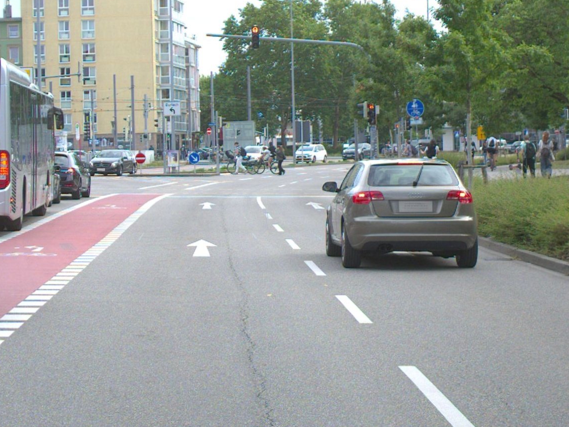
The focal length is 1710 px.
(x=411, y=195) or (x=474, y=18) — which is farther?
(x=474, y=18)

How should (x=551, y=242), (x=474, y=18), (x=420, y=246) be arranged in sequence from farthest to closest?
(x=474, y=18), (x=551, y=242), (x=420, y=246)

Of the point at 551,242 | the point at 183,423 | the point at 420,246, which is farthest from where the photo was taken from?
the point at 551,242

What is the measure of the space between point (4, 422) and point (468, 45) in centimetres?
2523

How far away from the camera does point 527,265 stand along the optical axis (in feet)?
75.6

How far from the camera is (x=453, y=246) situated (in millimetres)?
21532

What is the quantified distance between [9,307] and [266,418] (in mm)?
7037

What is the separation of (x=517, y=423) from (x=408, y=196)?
11966mm

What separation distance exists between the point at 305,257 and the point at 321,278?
418cm

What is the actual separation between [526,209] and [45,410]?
16.2 m

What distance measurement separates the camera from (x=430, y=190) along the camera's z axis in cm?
2153

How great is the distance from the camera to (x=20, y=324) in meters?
14.8

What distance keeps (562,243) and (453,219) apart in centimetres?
277

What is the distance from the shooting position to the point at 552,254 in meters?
23.4

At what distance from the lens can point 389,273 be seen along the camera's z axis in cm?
2139

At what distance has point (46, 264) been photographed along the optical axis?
2244cm

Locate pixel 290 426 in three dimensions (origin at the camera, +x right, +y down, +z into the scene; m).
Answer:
(0.04, 1.17, 9.50)

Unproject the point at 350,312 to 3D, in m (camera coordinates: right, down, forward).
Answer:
(0.62, 0.92, 16.20)

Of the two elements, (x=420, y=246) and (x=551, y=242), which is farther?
(x=551, y=242)

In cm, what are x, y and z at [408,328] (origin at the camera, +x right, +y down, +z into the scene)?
(106, 98, 1475)

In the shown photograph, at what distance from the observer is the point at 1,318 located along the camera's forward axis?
50.0ft

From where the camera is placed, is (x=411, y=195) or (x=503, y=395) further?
(x=411, y=195)

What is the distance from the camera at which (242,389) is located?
1099 cm
